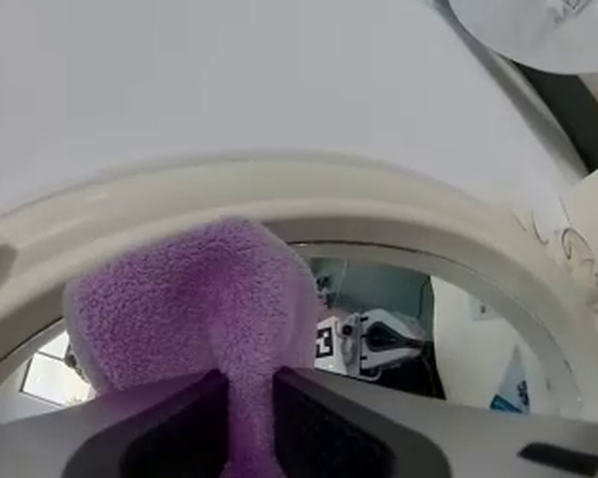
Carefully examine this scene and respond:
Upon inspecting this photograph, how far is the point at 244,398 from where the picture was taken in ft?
0.329

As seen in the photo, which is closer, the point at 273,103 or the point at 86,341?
the point at 86,341

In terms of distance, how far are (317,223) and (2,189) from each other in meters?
0.155

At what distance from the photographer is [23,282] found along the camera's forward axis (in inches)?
3.04

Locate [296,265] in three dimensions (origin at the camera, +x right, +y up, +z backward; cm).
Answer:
(-0.1, -1.1, -11.6)

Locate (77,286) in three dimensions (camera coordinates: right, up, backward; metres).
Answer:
(-0.086, -0.019, -0.091)

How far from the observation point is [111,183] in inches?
4.28

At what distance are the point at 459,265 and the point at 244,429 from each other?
0.688 feet

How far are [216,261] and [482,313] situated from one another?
0.751 m

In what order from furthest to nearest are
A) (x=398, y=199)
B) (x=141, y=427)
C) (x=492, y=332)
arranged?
(x=492, y=332) > (x=398, y=199) > (x=141, y=427)

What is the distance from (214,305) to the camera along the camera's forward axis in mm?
105

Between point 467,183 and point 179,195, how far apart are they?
0.233 metres

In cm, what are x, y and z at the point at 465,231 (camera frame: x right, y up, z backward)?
(12.1, 0.5, -19.9)

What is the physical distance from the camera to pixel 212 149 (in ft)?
0.460

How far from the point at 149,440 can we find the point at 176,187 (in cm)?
10.1

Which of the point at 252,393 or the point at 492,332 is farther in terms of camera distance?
the point at 492,332

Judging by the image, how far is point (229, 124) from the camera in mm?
155

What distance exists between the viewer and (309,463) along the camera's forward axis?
8.5cm

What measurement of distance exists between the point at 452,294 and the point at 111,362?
2.756ft

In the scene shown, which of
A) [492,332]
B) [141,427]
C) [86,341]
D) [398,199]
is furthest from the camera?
[492,332]

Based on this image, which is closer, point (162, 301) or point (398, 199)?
point (162, 301)

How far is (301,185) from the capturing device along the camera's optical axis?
0.152 metres

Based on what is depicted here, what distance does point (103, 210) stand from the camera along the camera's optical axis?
10.2 cm
